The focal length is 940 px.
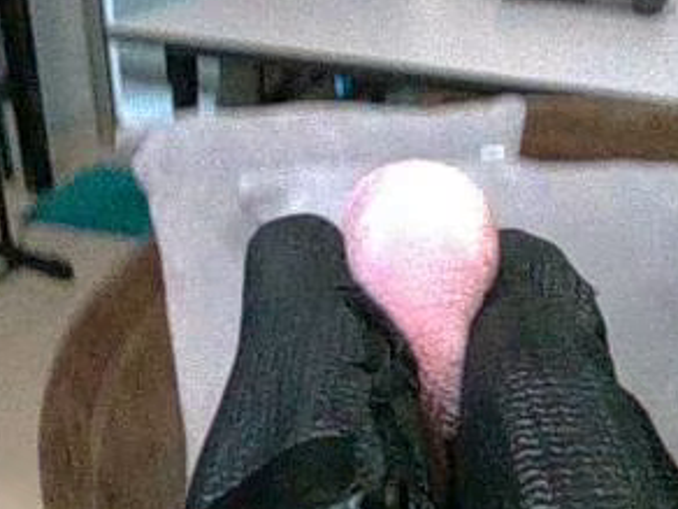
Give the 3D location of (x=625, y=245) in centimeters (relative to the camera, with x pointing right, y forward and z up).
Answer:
(15.6, 51.4, 0.5)

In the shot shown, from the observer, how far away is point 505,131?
652 mm

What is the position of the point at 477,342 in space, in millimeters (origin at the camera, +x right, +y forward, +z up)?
(11, 76, -7)

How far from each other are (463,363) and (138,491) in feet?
2.201

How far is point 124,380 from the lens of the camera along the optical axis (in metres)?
0.705

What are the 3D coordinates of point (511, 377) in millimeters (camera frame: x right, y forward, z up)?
(13, 70, -9)

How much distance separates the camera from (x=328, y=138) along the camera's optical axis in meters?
0.613

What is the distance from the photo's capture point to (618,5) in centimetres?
107.8

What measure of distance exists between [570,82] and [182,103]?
0.457 m

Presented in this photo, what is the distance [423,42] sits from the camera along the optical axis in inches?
37.55

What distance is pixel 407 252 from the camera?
0.078 m

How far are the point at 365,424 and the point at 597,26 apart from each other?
101.9 centimetres

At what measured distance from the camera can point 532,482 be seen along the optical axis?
62 mm

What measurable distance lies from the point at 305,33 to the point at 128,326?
1.390 ft

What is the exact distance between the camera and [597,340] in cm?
7.8

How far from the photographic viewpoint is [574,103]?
2.551ft
